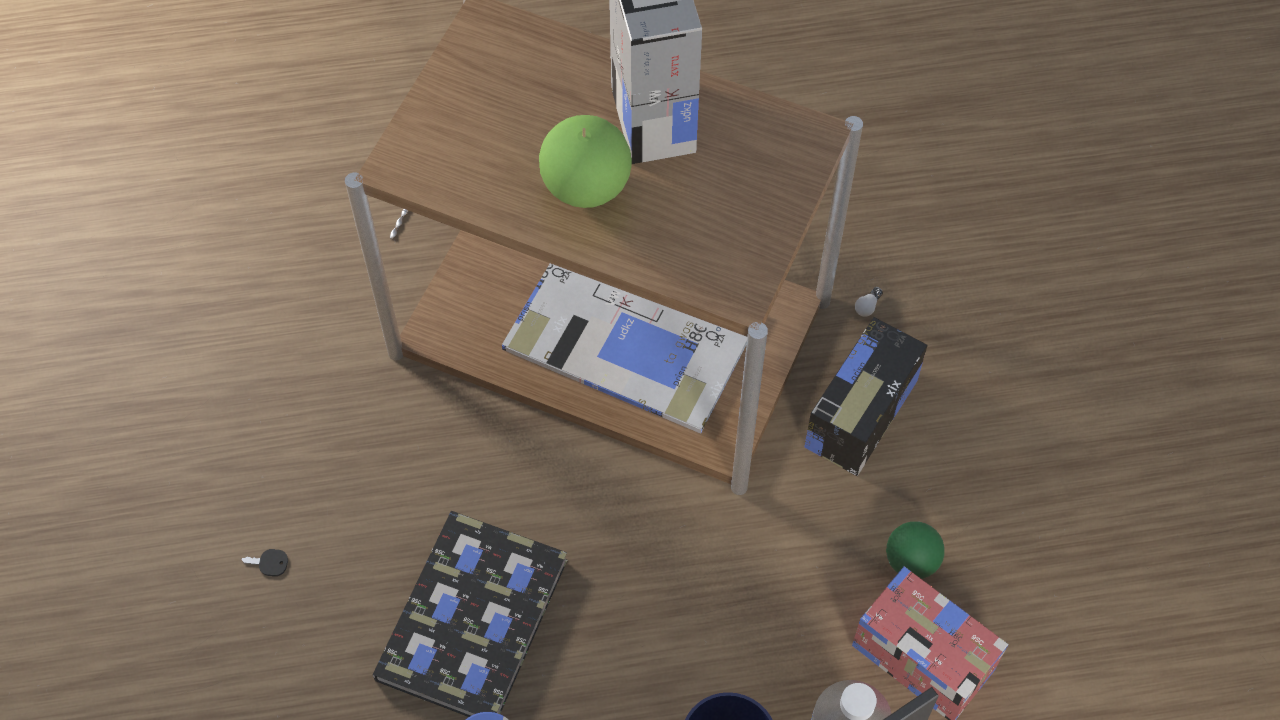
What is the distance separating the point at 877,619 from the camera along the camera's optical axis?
1659 millimetres

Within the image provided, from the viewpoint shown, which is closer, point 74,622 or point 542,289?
point 74,622

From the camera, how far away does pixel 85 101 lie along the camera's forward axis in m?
2.041

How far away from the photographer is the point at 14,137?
2017 millimetres

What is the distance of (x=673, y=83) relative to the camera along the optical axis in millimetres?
1519

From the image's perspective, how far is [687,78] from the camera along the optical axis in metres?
1.517

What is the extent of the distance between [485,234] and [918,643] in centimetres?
54.8

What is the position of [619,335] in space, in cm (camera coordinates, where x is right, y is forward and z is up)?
(-2.1, 186.1, 2.6)

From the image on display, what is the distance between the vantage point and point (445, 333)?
6.146 ft

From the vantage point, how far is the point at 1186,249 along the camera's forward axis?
1946mm

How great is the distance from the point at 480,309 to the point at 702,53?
43.2 centimetres

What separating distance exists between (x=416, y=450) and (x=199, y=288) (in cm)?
31.3

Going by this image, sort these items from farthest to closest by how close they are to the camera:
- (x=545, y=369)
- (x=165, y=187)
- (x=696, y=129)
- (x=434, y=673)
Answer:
(x=165, y=187) > (x=545, y=369) > (x=434, y=673) > (x=696, y=129)

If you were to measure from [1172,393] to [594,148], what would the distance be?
2.346ft

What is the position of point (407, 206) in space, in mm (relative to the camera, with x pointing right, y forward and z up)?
(-209, 1601, 138)

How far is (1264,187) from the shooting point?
78.18 inches

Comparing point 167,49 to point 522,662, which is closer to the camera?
point 522,662

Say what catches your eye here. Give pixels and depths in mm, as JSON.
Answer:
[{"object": "key", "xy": [270, 562], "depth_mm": 1762}, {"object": "ball", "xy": [915, 549], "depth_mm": 1715}]
